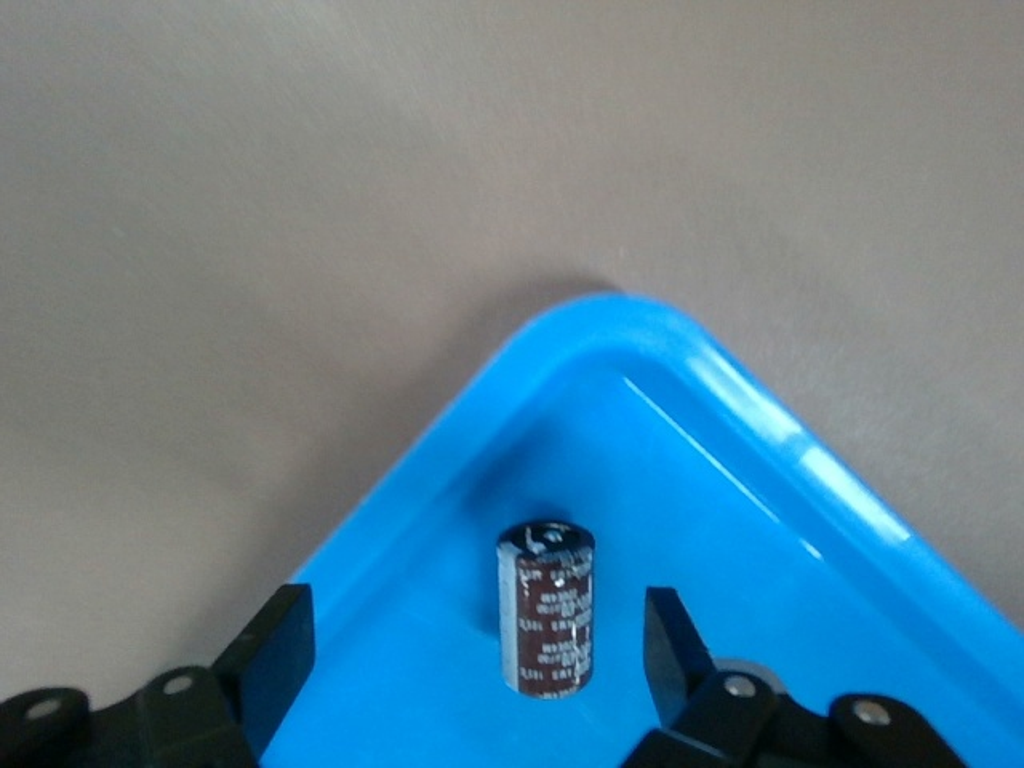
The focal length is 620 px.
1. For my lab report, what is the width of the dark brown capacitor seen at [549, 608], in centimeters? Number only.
3
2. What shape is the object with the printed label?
A cylinder
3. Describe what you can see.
A dark brown capacitor with pale printing sits in the corner of a blue tray on a plain greyish-brown surface, with my black gripper fingers at the bottom of the view.
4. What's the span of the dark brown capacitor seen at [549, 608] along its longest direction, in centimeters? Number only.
5
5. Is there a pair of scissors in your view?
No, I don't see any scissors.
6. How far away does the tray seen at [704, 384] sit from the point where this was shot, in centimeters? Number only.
16
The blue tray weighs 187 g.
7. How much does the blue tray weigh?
The blue tray weighs 187 g.
